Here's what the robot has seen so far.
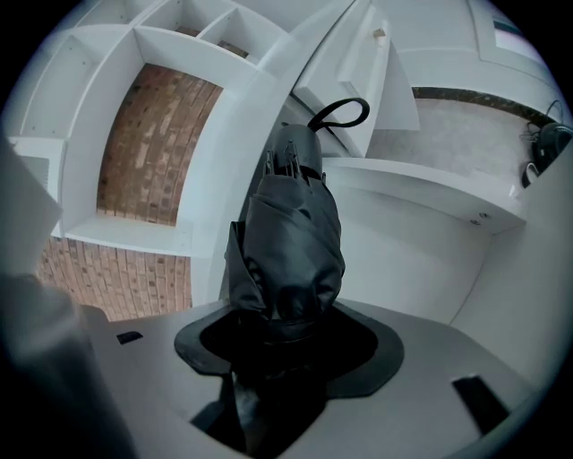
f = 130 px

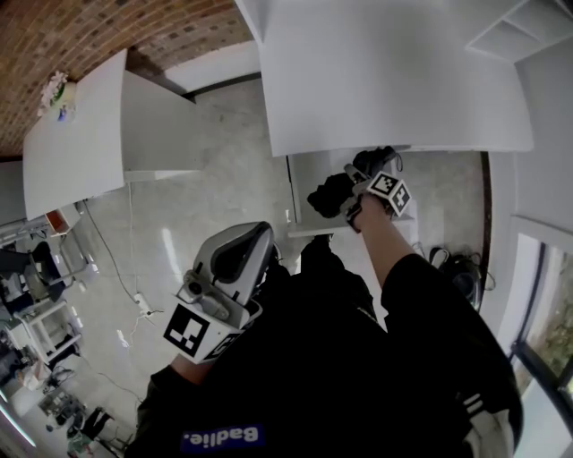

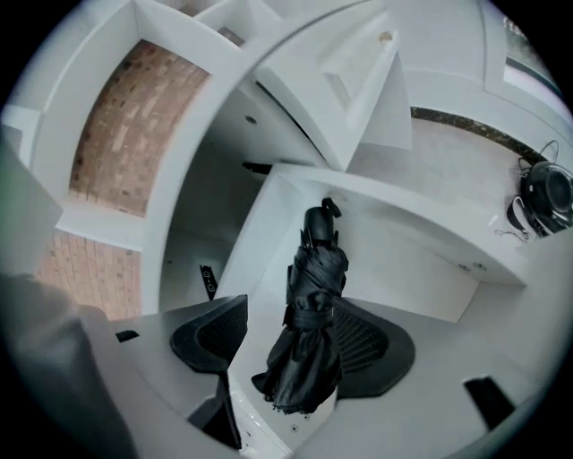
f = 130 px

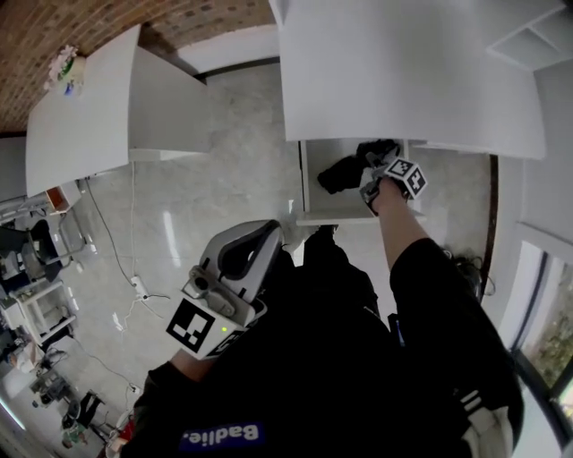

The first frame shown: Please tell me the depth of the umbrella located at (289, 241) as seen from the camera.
About 7.4 centimeters.
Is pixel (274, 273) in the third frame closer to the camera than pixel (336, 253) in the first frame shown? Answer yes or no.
No.
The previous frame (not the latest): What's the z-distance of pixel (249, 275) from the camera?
About 24.3 centimeters.
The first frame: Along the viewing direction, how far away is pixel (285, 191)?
About 8.2 centimeters.
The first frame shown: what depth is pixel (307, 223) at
About 7.7 centimeters.
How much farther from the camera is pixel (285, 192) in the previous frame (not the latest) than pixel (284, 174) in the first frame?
12.7 centimeters.
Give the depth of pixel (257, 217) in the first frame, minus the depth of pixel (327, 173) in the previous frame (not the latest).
-6.2 centimeters.
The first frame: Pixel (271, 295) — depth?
About 7.1 centimeters.
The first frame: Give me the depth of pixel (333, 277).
About 7.9 centimeters.
